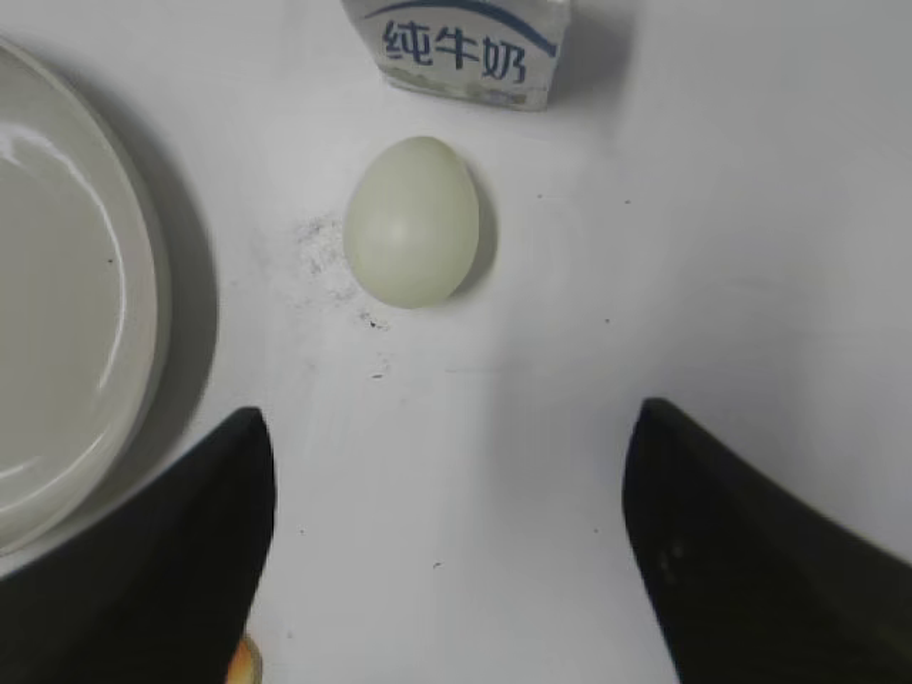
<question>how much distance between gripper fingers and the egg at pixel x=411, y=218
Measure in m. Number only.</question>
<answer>0.116</answer>
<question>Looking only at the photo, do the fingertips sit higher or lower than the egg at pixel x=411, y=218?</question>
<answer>lower</answer>
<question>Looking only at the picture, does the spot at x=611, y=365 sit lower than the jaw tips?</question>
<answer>no</answer>
